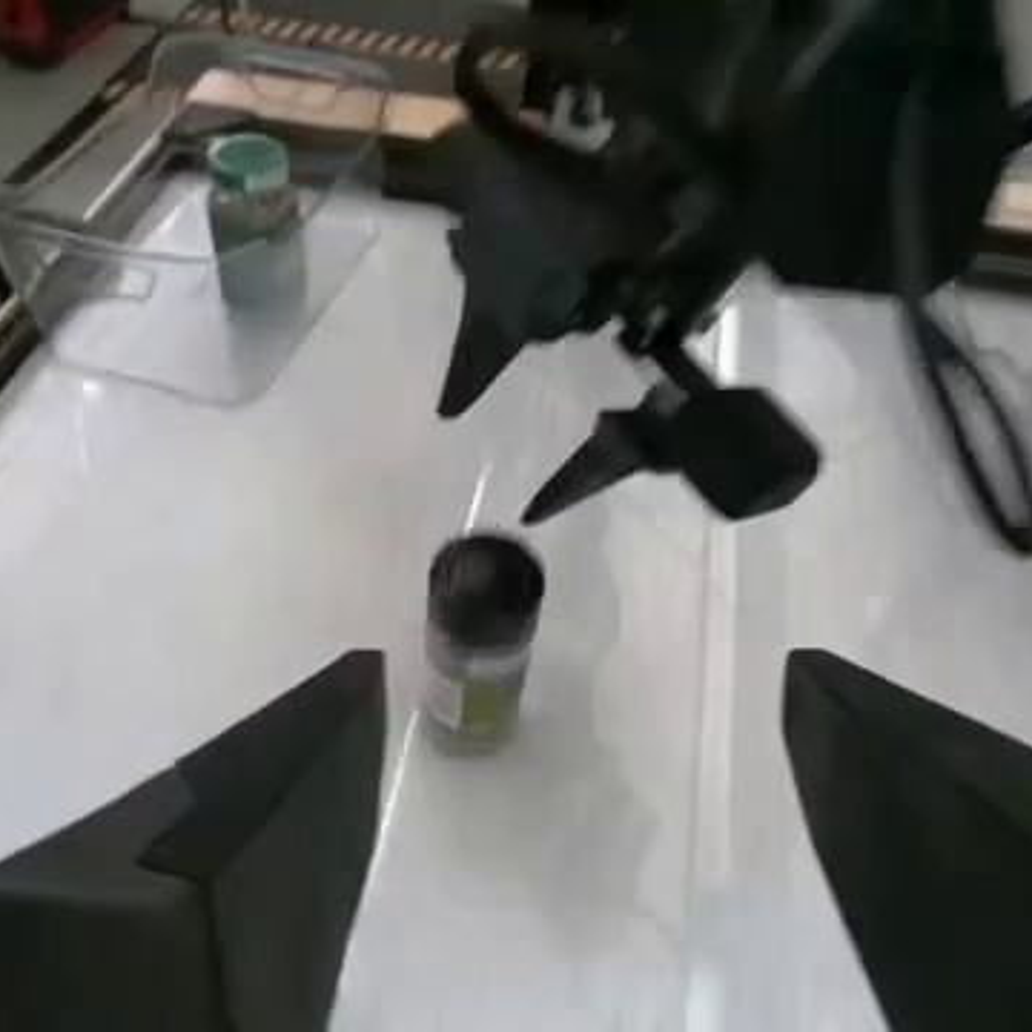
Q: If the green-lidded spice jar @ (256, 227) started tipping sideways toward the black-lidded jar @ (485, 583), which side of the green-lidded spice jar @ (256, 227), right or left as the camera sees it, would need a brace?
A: right
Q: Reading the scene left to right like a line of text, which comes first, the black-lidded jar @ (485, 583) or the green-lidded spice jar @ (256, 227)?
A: the green-lidded spice jar
